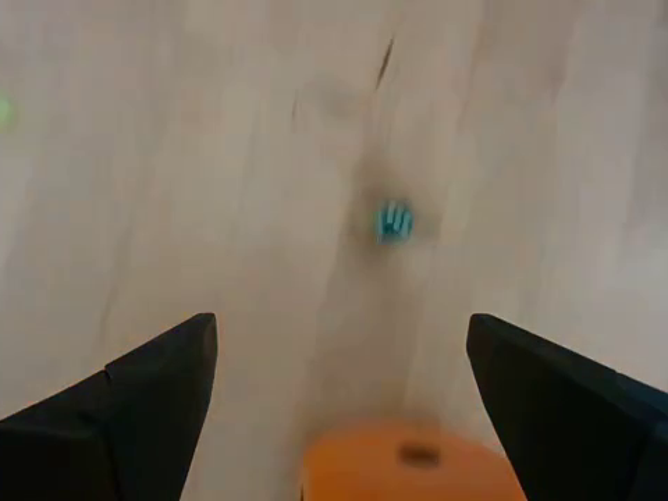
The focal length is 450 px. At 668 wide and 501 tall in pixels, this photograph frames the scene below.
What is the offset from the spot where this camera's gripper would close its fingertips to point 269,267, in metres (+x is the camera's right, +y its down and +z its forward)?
(-0.033, -0.012, 0.107)

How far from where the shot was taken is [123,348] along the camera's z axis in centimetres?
19.3

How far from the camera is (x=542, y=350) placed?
8.8 centimetres

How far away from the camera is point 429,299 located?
24.1cm

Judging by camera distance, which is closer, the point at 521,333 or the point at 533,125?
the point at 521,333

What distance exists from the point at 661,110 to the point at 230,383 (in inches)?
12.34

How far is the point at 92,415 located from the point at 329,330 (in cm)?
16.8

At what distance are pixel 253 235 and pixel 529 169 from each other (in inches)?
6.49

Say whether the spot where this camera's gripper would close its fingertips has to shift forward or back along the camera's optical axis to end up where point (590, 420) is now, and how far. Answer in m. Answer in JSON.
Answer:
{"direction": "back", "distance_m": 0.039}

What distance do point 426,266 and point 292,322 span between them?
3.05 inches

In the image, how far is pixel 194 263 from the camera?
0.677 feet

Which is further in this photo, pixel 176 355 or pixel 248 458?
pixel 248 458

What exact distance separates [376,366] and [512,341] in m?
0.143

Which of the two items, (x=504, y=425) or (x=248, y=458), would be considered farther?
(x=248, y=458)

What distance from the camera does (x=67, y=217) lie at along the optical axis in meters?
0.192

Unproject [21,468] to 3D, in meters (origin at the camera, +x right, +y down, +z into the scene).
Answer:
(-0.031, 0.022, 0.042)

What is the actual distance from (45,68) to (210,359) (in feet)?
0.590

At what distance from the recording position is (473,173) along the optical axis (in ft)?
0.846

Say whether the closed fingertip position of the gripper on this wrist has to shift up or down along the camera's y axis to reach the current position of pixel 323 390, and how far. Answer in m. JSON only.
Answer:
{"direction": "down", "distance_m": 0.048}

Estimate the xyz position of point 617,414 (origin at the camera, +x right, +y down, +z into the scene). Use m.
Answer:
(0.039, 0.023, 0.066)

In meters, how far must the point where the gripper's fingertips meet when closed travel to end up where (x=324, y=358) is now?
0.115

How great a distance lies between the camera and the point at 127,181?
20.2cm

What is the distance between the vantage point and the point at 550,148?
275 mm

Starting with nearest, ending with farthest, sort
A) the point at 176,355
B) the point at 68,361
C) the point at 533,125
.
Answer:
the point at 176,355, the point at 68,361, the point at 533,125

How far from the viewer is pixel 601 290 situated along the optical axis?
275 mm

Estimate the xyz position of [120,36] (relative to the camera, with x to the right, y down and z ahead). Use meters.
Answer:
(-0.103, -0.102, 0.208)

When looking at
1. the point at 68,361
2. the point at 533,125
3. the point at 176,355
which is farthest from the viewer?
the point at 533,125
